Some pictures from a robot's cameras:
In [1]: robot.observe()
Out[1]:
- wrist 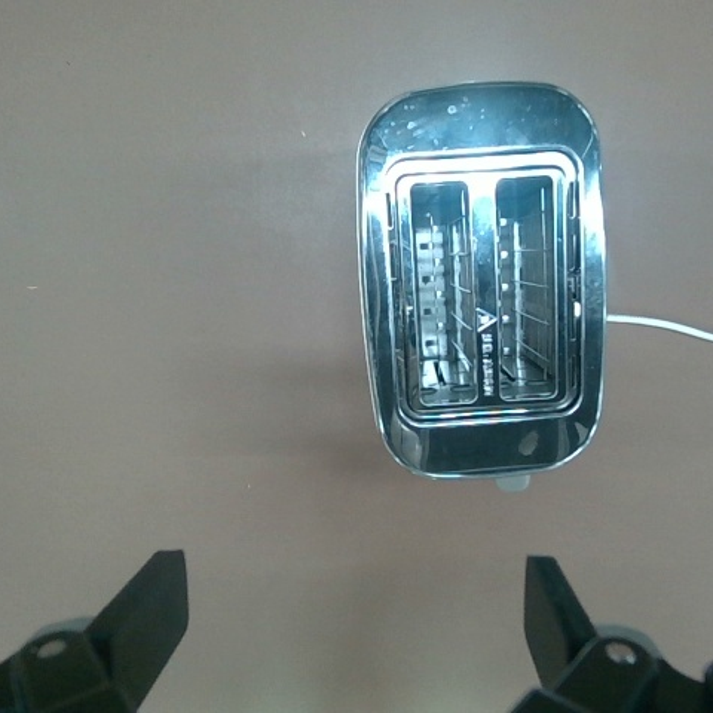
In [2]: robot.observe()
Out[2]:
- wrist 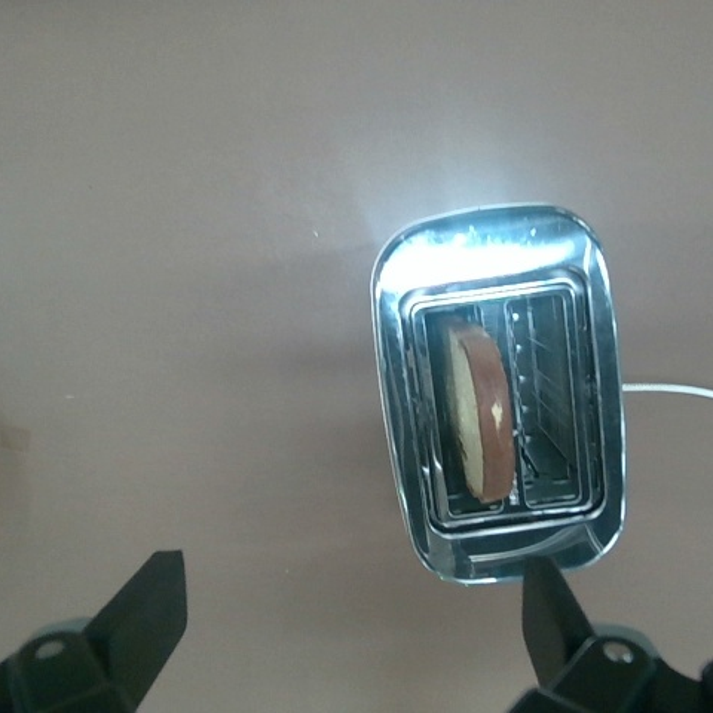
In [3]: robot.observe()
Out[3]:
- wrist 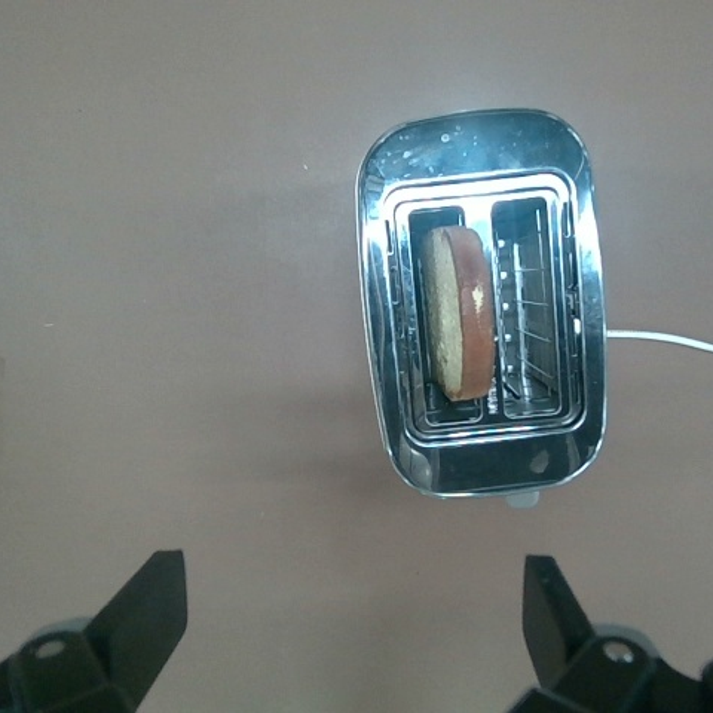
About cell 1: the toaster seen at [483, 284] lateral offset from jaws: right: 0.066 m
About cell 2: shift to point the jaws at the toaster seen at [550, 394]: right: 0.129 m; up: 0.001 m
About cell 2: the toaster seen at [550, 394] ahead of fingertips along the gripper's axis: 0.276 m
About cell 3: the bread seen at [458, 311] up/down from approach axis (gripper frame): up: 0.068 m
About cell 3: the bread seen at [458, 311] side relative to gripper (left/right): right
